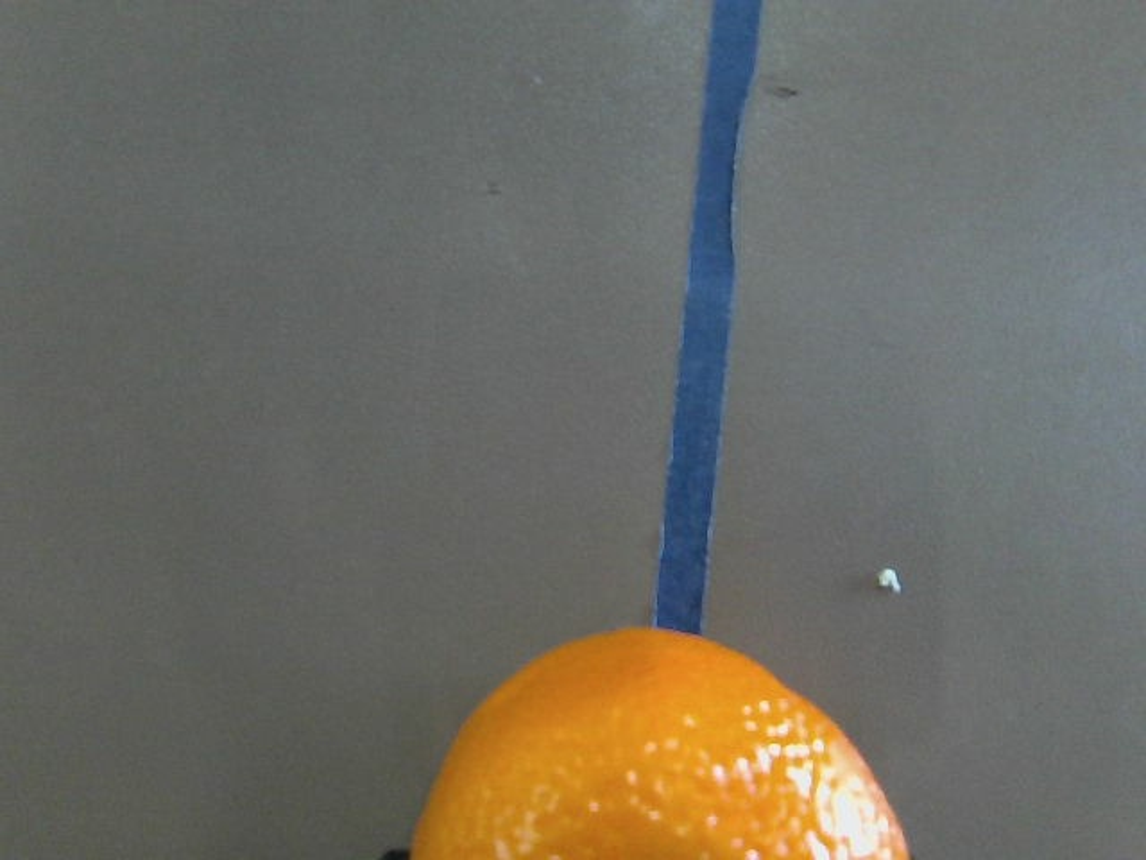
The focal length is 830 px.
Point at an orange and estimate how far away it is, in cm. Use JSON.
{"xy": [634, 744], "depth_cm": 11.5}
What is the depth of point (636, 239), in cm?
16.8
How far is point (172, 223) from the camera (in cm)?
16.5
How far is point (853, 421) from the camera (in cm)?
16.7
